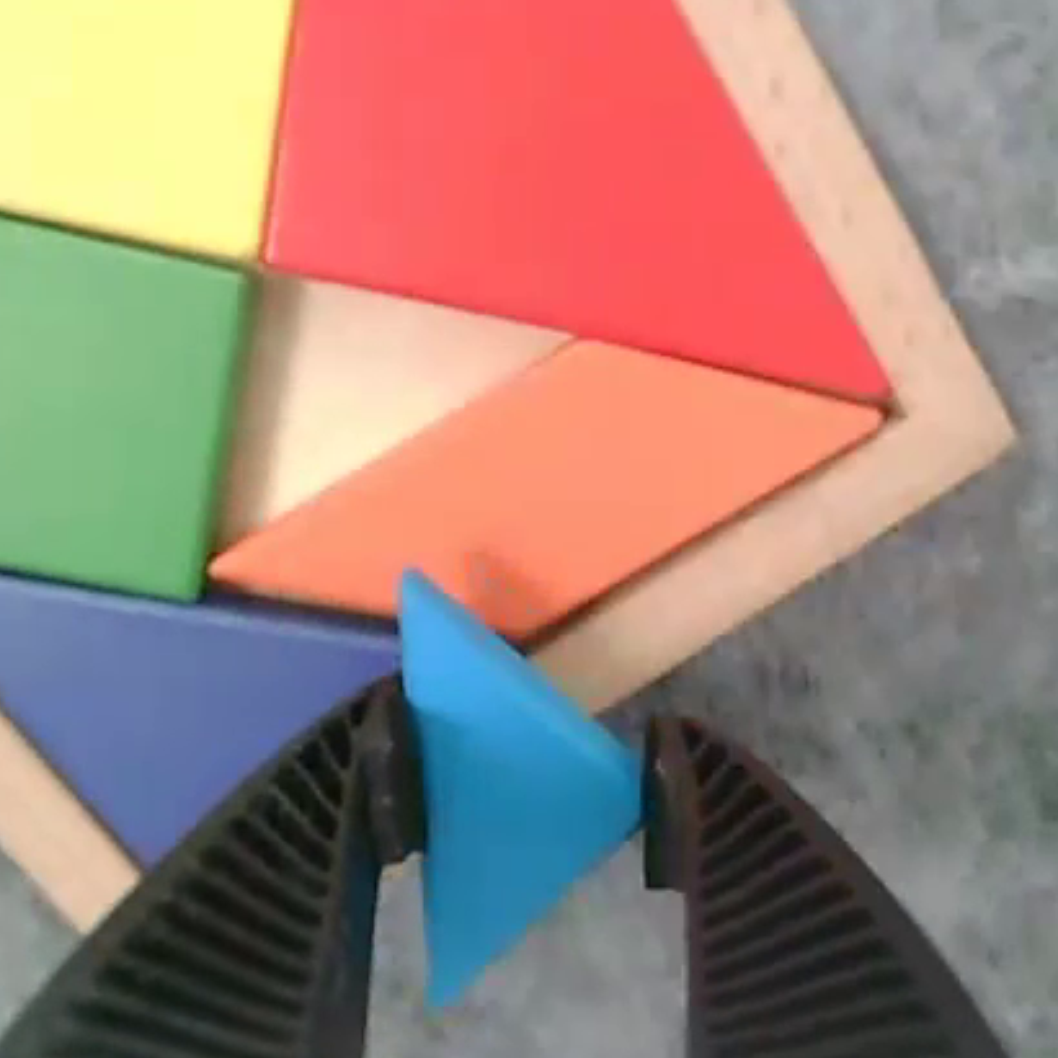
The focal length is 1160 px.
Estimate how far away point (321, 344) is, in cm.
12.7
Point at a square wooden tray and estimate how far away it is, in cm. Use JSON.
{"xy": [940, 385], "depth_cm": 12.8}
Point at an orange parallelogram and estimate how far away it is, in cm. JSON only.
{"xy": [571, 489], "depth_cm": 12.7}
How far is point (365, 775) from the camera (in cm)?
11.1
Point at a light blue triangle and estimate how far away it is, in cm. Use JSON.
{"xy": [501, 788], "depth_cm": 12.1}
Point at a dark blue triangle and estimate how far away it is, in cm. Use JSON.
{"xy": [130, 682], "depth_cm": 12.8}
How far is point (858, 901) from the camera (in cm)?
9.5
